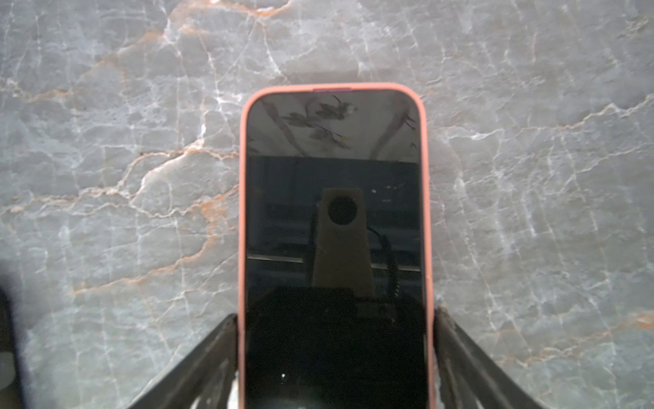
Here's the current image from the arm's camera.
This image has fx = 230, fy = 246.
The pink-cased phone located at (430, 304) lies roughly 40 millimetres from the fingertips.
